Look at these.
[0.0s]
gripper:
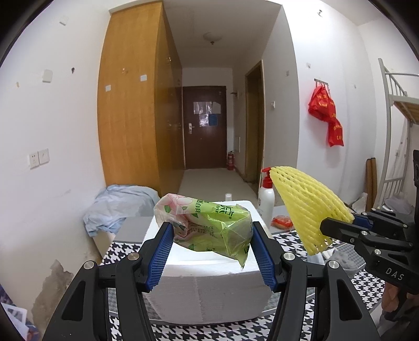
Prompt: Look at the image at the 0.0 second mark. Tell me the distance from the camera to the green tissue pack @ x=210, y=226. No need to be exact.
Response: The green tissue pack @ x=210, y=226 sits about 0.11m away.

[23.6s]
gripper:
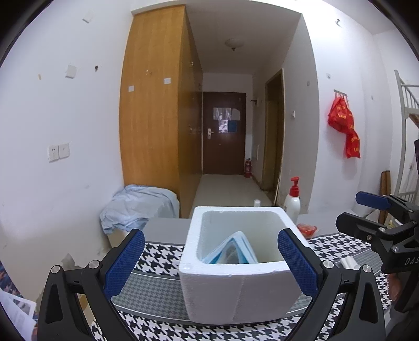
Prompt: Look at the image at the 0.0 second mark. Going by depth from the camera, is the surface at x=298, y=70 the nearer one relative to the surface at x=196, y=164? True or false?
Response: True.

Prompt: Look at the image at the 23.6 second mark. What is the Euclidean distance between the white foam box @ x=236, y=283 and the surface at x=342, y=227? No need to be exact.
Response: About 0.13m.

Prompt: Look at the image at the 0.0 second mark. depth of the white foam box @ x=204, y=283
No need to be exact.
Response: Close to 0.15m.

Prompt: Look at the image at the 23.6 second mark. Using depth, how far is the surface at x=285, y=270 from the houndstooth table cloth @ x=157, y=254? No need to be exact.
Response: Around 0.34m.

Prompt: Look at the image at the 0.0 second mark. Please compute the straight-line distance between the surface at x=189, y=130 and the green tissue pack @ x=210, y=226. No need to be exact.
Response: Roughly 3.81m in a straight line.

